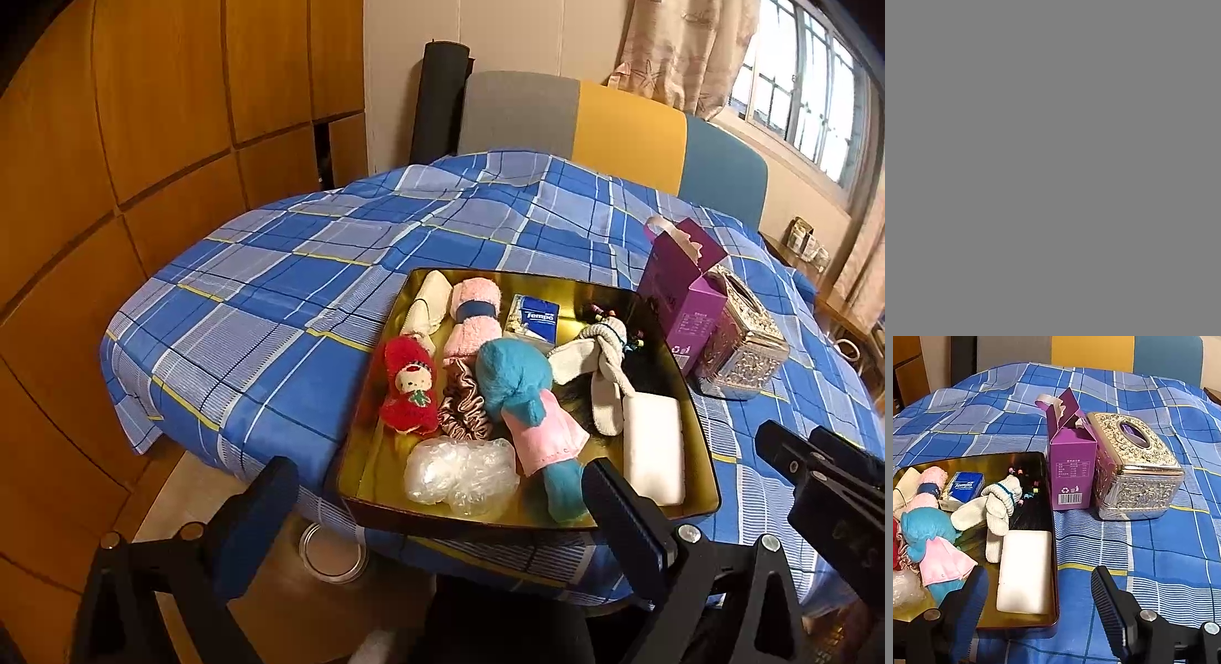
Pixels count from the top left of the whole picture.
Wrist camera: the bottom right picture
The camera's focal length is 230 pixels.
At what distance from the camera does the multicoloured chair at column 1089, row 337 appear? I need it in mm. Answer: about 807 mm
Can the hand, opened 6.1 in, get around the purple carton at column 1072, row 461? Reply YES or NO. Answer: YES
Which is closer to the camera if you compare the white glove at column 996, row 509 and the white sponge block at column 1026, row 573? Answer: the white sponge block
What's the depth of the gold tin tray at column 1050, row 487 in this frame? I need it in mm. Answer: about 322 mm
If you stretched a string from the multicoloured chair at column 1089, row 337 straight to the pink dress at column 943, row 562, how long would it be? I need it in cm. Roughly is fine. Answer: about 106 cm
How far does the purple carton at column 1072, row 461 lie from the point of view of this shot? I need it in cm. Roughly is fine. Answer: about 29 cm
